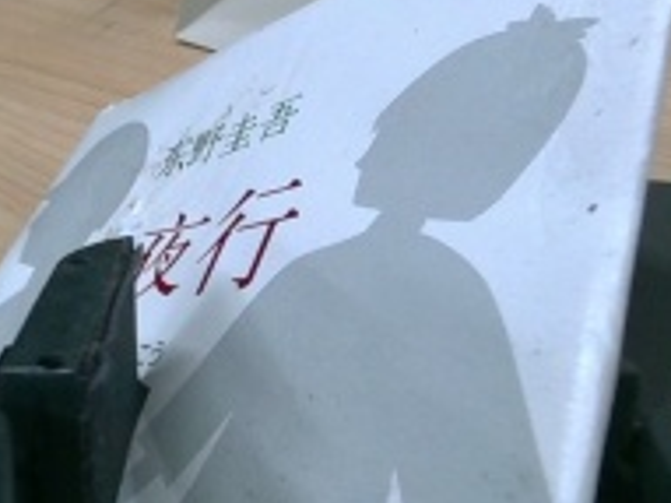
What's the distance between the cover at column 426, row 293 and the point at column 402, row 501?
I get 24 mm.
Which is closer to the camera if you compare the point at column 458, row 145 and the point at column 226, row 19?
That's the point at column 458, row 145.
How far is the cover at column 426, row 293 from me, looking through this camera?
88 mm or so.
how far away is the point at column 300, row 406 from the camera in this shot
87 mm or so.
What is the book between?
The black gripper fingers
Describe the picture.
A white book with gray silhouettes of people and Chinese characters on its cover is seen close up between black gripper fingers, above a light wooden surface.
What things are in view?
book, black gripper fingers, wooden surface, pale object at the top edge
